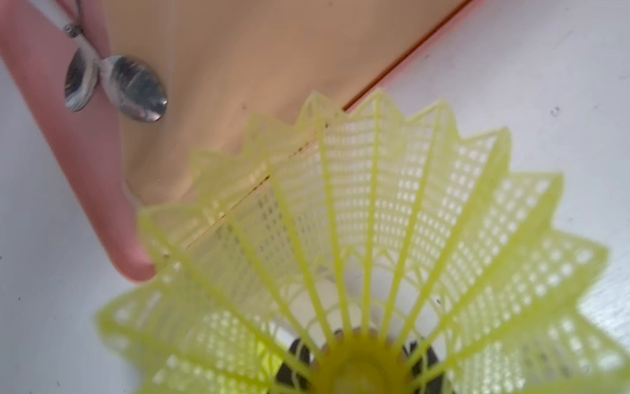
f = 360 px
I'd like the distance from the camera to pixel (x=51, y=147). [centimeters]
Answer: 30.7cm
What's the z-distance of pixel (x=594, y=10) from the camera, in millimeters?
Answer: 128mm
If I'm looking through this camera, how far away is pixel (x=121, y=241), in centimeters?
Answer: 30.8cm
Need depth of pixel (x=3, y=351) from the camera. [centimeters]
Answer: 45.9cm
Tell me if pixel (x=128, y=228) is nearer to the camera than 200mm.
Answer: no
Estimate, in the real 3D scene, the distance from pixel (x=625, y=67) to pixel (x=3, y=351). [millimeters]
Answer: 610mm
